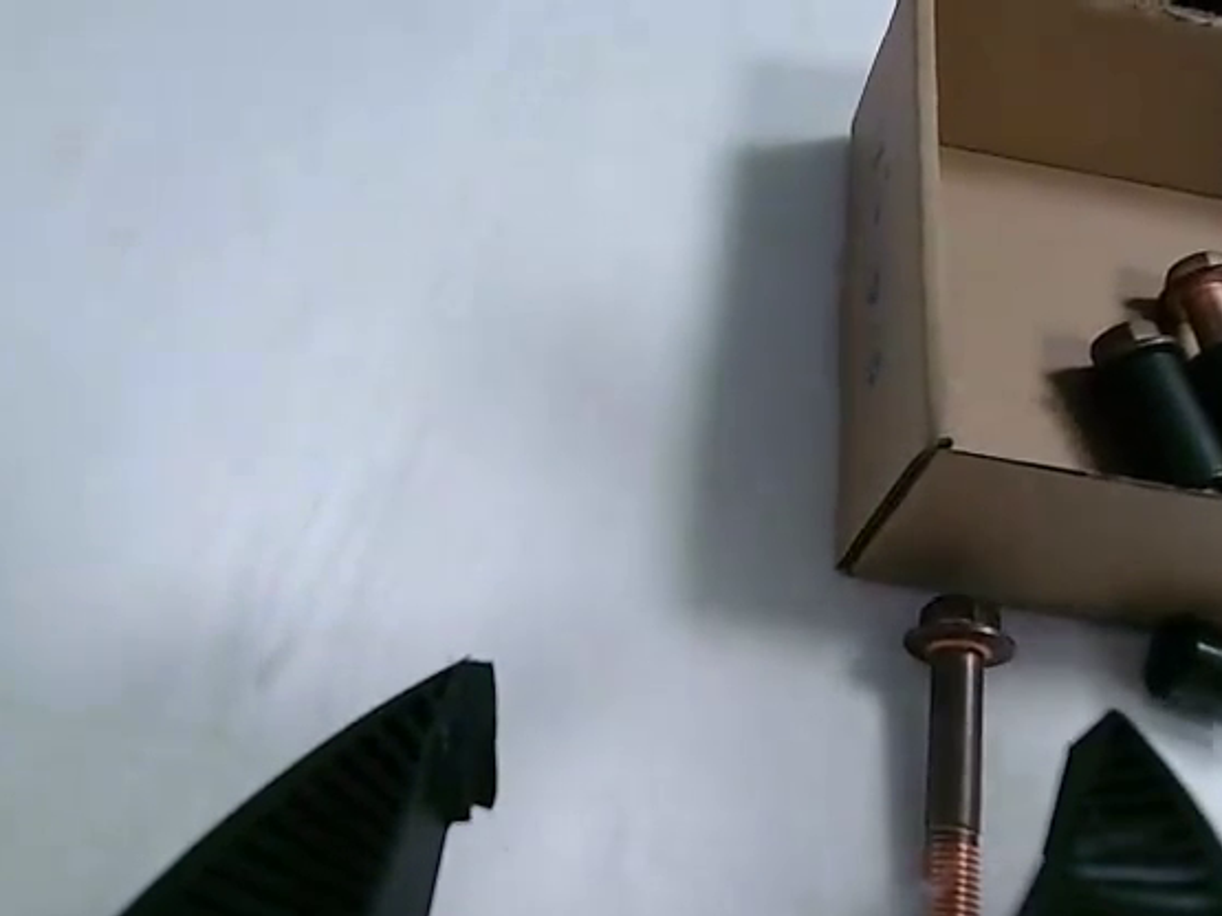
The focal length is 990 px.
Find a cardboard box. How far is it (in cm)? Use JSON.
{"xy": [1051, 148], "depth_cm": 28.3}
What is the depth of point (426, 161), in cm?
27.5
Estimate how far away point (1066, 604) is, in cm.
21.0
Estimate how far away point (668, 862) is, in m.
0.18
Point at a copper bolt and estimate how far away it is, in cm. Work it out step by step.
Pixel: (1207, 285)
Edge pixels: (1199, 344), (1208, 252)
Span in pixels = √((1208 - 1199)² + (344 - 252)²) = 92 px
Real span ≈ 2.4 cm
Distance = focal length · real span / span in pixels = 990 · 2.4 / 92 = 25.8 cm
